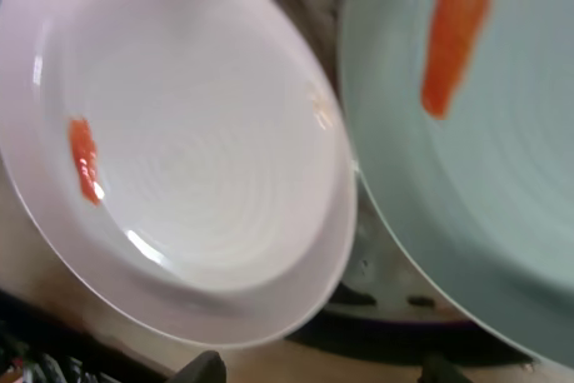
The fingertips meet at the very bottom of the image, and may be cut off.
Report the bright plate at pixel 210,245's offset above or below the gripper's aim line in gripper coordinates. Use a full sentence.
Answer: For the arm to point straight at the bright plate at pixel 210,245, its up/down shift in the gripper's frame is 1.3 inches down.
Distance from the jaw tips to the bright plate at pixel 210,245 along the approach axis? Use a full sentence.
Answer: In the gripper's forward direction, the gap from the tips to the bright plate at pixel 210,245 measures 5.0 inches.
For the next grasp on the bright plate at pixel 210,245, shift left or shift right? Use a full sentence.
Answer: To center on the bright plate at pixel 210,245, the arm must translate left.
